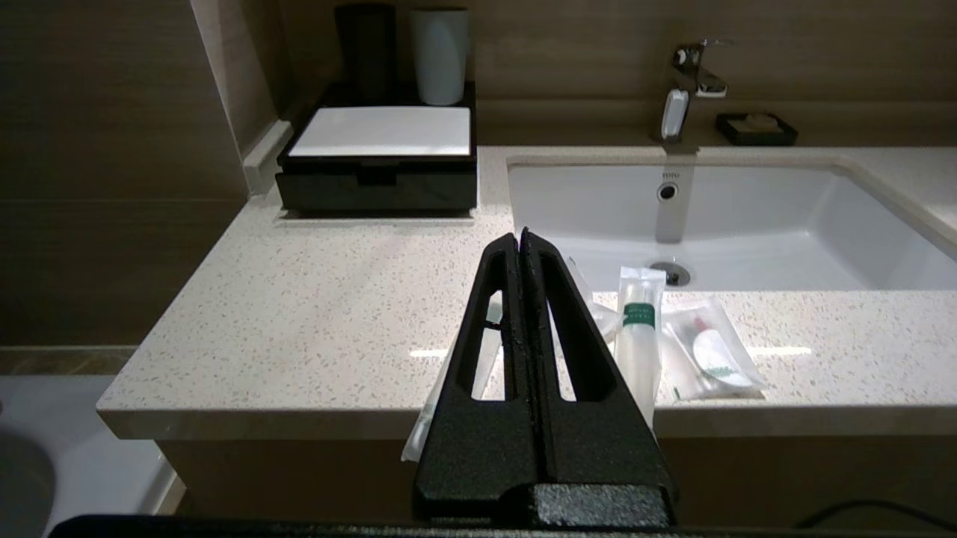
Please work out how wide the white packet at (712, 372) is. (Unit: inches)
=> Approx. 2.5 inches.
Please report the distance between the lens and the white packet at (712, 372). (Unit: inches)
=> Approx. 14.6 inches.
